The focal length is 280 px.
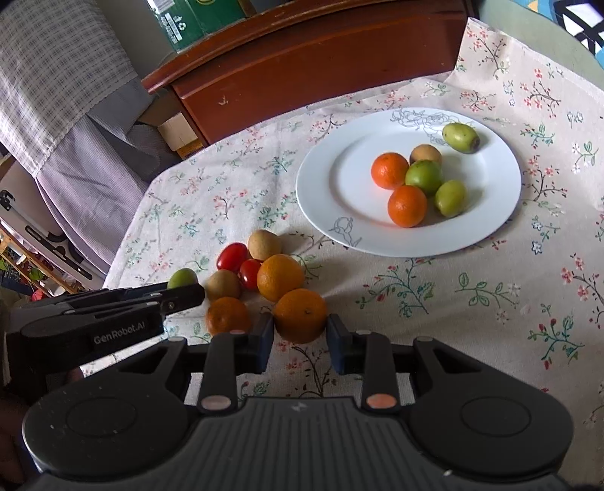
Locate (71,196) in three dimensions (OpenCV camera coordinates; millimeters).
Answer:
(-517, -132, 477)

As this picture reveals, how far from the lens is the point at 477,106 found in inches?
9.92

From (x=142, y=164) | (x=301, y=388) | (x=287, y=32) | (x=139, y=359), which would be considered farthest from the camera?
(x=142, y=164)

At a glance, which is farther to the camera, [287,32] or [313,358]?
[287,32]

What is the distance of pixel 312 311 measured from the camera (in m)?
0.14

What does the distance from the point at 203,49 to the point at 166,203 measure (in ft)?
0.74

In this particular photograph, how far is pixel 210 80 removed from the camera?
1.056 feet

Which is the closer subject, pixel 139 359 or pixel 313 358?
pixel 139 359

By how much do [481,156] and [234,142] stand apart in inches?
13.04

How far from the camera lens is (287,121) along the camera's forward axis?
1.190 ft

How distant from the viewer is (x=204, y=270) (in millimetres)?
256

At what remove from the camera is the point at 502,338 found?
125mm

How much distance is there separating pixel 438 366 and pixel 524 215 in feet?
0.56

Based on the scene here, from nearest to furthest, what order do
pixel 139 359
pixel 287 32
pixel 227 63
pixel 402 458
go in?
pixel 402 458, pixel 139 359, pixel 287 32, pixel 227 63

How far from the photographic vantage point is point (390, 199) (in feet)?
0.62

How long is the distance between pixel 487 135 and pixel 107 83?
0.68 metres

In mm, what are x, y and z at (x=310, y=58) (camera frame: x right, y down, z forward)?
(15, -253, 300)

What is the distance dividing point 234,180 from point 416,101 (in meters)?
0.25

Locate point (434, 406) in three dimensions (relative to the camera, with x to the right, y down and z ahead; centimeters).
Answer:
(3.0, 3.4, 5.1)

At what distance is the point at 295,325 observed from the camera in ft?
0.44

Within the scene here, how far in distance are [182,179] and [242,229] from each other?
208 mm

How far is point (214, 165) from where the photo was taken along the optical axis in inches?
14.92

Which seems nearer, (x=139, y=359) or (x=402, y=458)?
(x=402, y=458)
